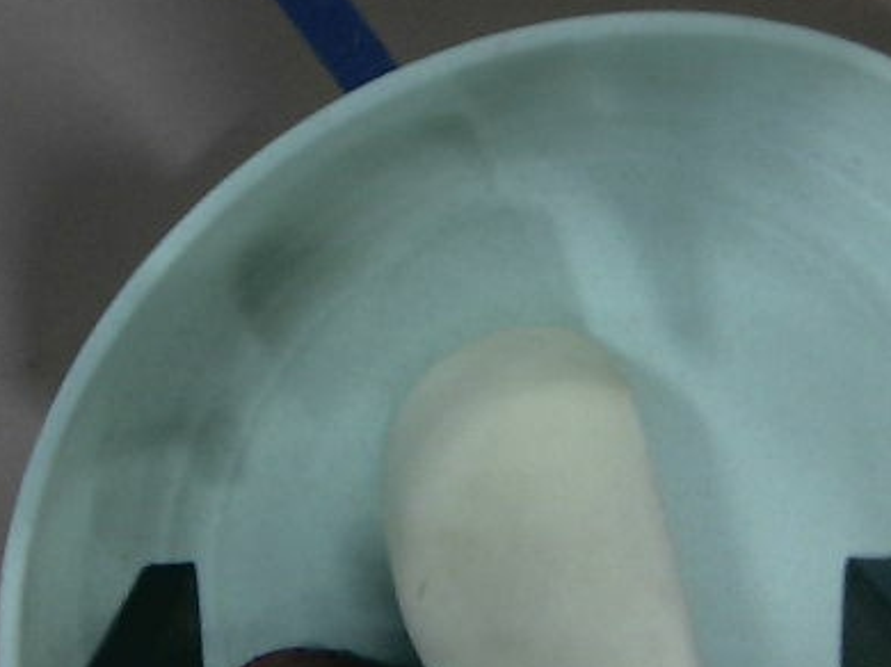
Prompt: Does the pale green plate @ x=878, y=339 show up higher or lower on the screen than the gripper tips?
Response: higher

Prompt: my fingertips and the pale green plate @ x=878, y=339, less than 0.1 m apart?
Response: yes

